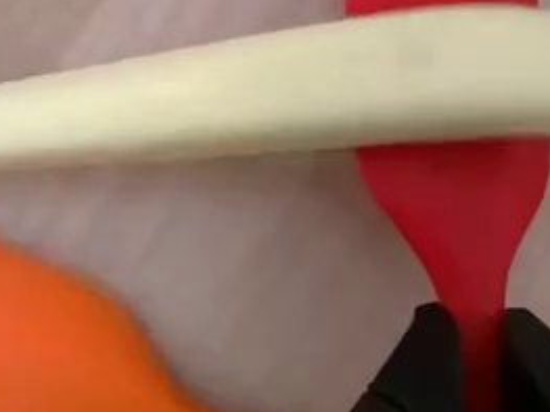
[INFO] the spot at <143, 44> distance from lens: 0.127m
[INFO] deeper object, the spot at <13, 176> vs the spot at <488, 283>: the spot at <13, 176>
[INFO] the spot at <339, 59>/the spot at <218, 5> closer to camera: the spot at <339, 59>
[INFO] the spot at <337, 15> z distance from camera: 0.127m
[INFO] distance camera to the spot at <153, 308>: 0.122m
